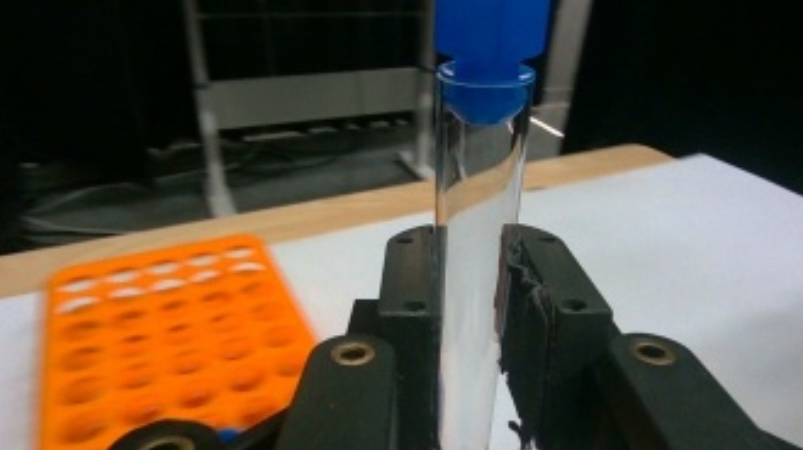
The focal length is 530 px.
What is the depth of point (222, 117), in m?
1.66
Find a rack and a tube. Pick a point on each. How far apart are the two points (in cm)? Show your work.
Rack: pixel (166, 336), depth ≈ 26.8 cm
Tube: pixel (478, 239), depth ≈ 7.9 cm
Offset in the image plane ≈ 14.5 cm
Depth offset = 26.8 − 7.9 = 18.9 cm
Distance = √(offset in the image plane² + depth offset²) = √(14.5² + 18.9²) = 23.8 cm
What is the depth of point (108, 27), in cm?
133.0
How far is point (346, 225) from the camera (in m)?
0.50
